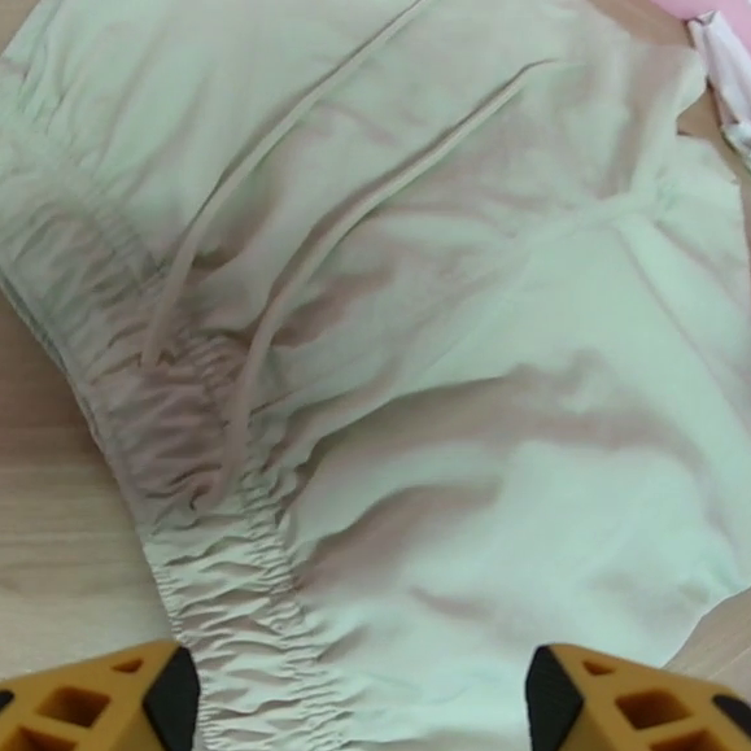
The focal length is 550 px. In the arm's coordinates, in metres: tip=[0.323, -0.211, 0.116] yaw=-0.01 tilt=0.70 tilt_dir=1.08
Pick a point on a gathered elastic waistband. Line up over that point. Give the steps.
Gathered elastic waistband: at (219, 585)
Where the gripper would land: (269, 588)
Offset right in the image ≈ -0.015 m
Offset up in the image ≈ 0.001 m
Image right, in the arm's axes = (cos(yaw), sin(yaw)) = (cos(-0.01), sin(-0.01)) = (1.000, -0.010)
Image up, in the arm's axes = (-sin(yaw), cos(yaw)) = (0.010, 1.000)
Move = offset right × image right + offset up × image up = -0.015 × (1.000, -0.010) + 0.001 × (0.010, 1.000) = (-0.015, 0.001) m
New position = tip + move = (0.323, -0.211) + (-0.015, 0.001) = (0.308, -0.210) m
Distance to move = √((-0.015)² + 0.001²) = 0.015 m
Already lined up (within 0.02 m)? 0.015 < 0.02, so yes
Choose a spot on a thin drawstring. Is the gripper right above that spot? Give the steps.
Thin drawstring: at (308, 260)
Where the gripper would land: (269, 588)
Offset right in the image ≈ 0.017 m
Offset up in the image ≈ 0.117 m
Image right, in the arm's axes = (cos(yaw), sin(yaw)) = (cos(-0.01), sin(-0.01)) = (1.000, -0.010)
Image up, in the arm's axes = (-sin(yaw), cos(yaw)) = (0.010, 1.000)
Move = offset right × image right + offset up × image up = 0.017 × (1.000, -0.010) + 0.117 × (0.010, 1.000) = (0.018, 0.117) m
New position = tip + move = (0.323, -0.211) + (0.018, 0.117) = (0.341, -0.094) m
Distance to move = √(0.018² + 0.117²) = 0.118 m
Lined up (within 0.02 m)? 0.118 ≥ 0.02, so no
